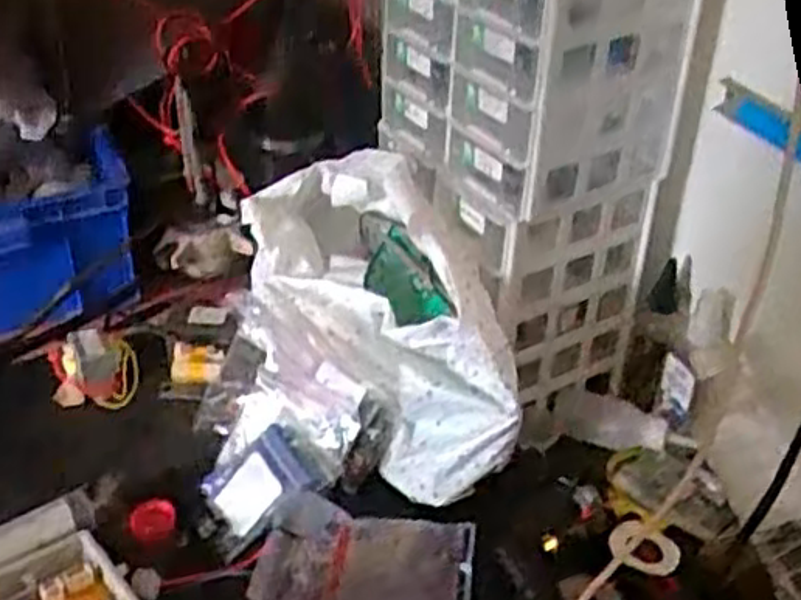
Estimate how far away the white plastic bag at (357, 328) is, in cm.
71.7
